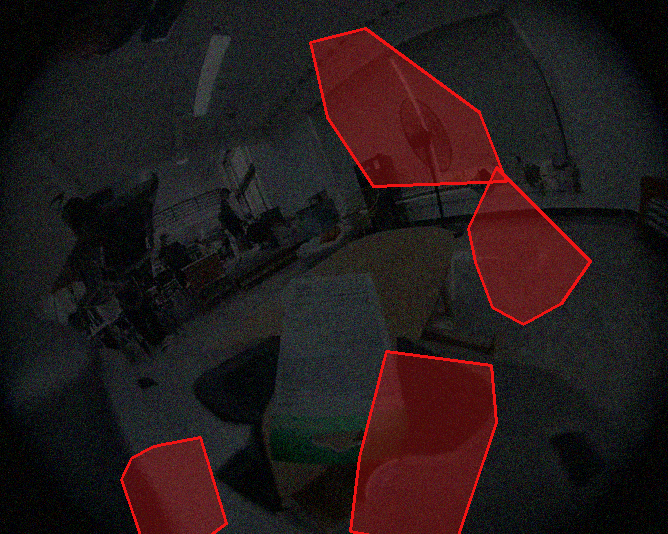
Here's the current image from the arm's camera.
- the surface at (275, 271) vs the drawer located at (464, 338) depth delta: 2.32 metres
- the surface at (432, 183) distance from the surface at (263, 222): 3.30 metres
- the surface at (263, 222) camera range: 3.28 metres
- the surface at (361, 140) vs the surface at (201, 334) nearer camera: the surface at (201, 334)
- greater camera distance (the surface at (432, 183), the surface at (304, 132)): the surface at (304, 132)
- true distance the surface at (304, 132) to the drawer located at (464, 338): 3.43 metres
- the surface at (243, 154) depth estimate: 4.12 metres
